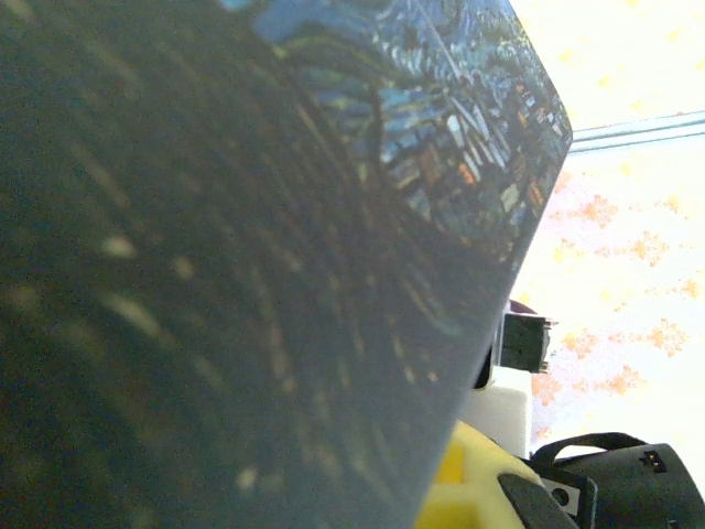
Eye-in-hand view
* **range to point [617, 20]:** 52.6 cm
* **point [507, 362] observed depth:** 17.9 cm
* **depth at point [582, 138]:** 74.2 cm
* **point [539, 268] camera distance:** 73.6 cm
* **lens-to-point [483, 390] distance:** 18.4 cm
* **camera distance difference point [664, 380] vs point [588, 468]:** 43.3 cm
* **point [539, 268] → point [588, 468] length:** 57.5 cm
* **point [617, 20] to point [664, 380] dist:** 50.8 cm
